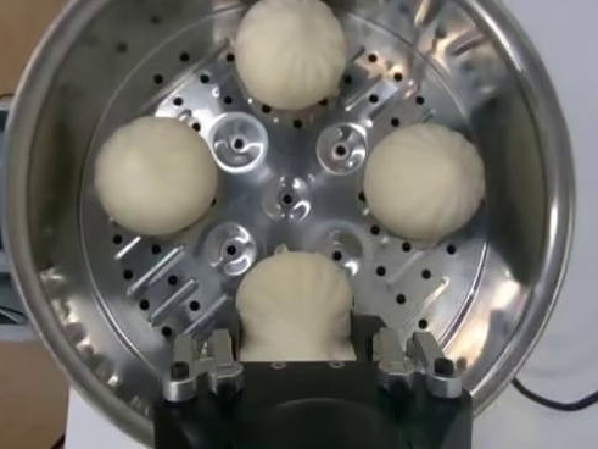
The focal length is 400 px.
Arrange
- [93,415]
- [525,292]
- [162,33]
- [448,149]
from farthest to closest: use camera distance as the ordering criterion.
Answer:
[93,415]
[162,33]
[448,149]
[525,292]

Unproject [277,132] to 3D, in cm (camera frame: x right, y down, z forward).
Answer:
(-1.6, -6.3, 27.9)

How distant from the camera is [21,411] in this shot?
3.620 feet

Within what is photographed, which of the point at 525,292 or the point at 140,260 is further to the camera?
the point at 140,260

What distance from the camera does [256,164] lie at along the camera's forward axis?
0.902 ft

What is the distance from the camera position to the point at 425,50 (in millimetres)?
271

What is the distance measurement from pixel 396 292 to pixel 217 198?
13.5 cm

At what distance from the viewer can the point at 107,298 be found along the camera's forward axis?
10.06 inches

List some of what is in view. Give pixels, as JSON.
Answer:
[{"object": "pleated baozi", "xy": [295, 301]}]

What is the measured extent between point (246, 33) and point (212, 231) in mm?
127

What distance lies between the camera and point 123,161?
223 mm

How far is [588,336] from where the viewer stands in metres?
0.42

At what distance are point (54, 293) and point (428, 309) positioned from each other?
0.22m

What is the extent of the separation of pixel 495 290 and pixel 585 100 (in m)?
0.34

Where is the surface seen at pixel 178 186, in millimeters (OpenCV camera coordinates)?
(-70, -22, 228)

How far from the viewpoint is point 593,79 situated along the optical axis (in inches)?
18.18

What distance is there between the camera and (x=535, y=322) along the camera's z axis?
0.670 feet

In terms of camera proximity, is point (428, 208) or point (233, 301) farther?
point (233, 301)
